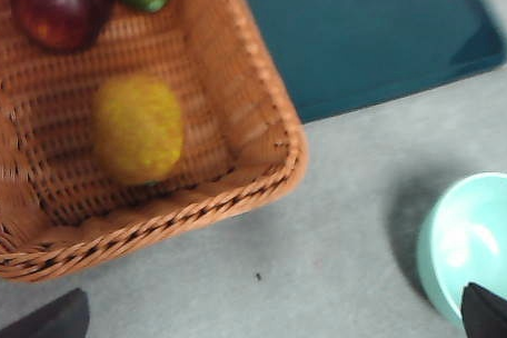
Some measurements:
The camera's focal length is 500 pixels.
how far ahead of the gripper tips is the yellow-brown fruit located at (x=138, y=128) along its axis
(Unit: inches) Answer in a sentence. Depth-wise, along the approach, the yellow-brown fruit located at (x=138, y=128) lies in front of the fingers by 7 inches.
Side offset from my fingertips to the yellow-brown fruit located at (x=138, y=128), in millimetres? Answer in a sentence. The lateral offset of the yellow-brown fruit located at (x=138, y=128) from the gripper fingertips is 84 millimetres left.
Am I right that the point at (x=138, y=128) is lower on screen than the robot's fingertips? No.
